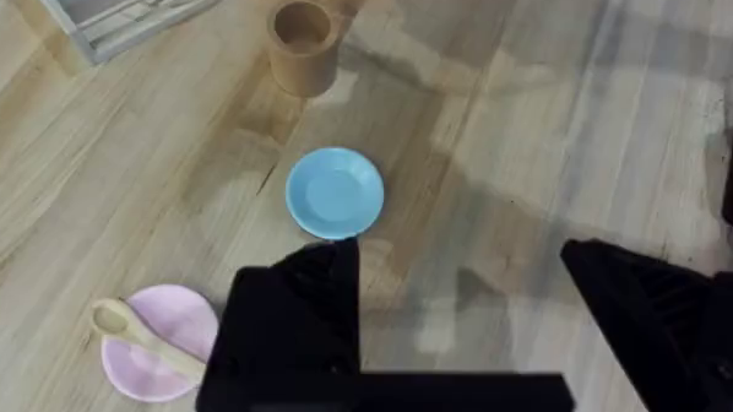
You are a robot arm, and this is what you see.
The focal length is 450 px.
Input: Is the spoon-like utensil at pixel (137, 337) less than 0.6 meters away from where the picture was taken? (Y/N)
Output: Y
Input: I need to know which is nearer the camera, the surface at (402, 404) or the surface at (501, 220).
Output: the surface at (402, 404)
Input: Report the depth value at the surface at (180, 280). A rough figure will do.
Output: 0.33 meters
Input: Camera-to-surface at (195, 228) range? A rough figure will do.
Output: 0.35 meters
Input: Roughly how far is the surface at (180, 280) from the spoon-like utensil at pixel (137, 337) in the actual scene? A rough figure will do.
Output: 0.05 meters
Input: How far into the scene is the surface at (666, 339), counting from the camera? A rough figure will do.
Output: 0.12 meters
